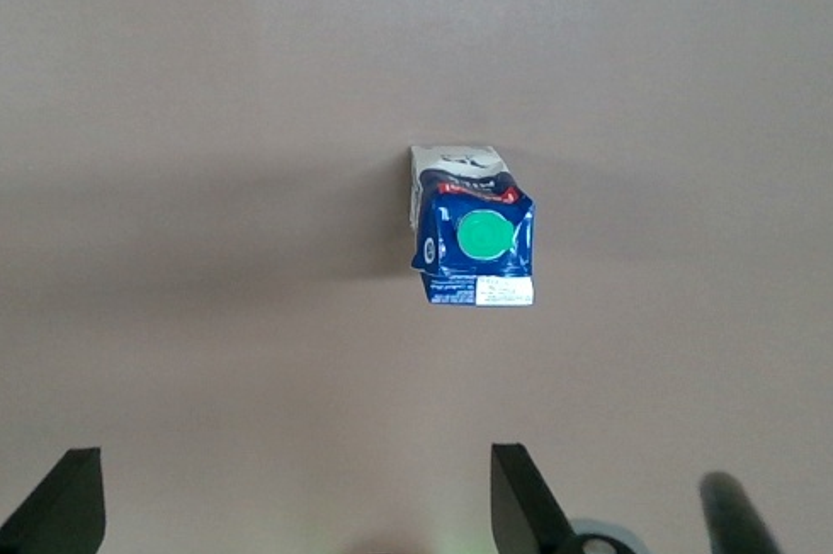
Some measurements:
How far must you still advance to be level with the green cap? 26.1 cm
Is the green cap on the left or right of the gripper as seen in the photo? Right
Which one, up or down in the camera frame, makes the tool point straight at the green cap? Up
